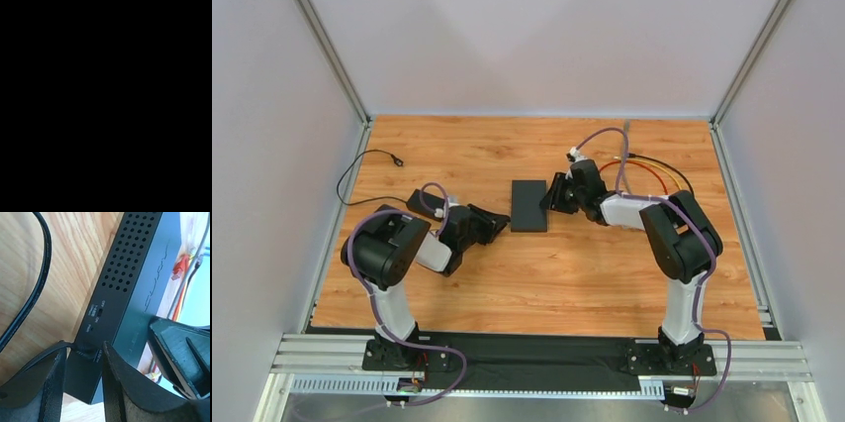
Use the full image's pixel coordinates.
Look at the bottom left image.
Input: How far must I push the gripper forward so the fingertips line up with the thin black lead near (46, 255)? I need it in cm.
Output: 1.1 centimetres
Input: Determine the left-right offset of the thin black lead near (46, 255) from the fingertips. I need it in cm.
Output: left 1.5 centimetres
